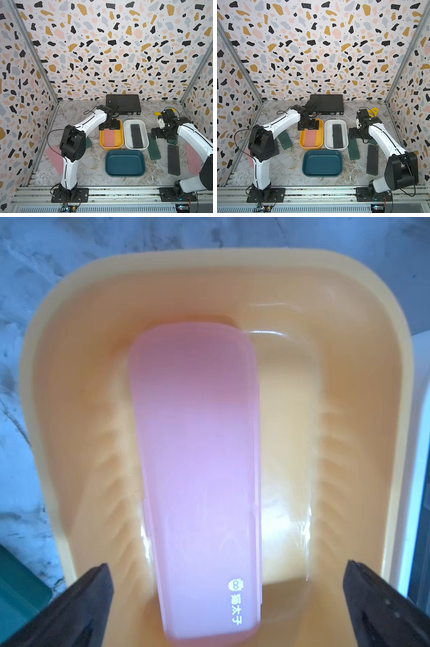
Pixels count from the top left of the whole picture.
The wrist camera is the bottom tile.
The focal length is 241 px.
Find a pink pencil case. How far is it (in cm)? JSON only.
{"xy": [196, 459], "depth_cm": 14.8}
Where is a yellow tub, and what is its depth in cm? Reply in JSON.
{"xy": [44, 404], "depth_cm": 9.9}
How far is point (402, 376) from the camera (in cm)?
10.5
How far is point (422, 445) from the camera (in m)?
0.113
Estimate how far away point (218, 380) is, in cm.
13.9
